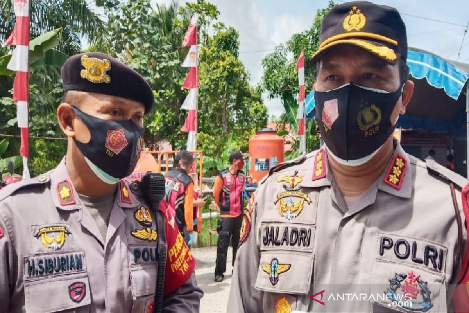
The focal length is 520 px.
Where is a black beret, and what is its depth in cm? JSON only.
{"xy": [106, 77], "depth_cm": 100.2}
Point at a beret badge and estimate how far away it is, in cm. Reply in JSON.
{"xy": [95, 69], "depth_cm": 100.5}
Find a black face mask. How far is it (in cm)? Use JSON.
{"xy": [355, 119], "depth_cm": 89.4}
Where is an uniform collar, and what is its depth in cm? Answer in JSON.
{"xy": [71, 195], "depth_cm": 98.3}
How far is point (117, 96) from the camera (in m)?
1.01
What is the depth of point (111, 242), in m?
0.97
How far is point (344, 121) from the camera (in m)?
0.90
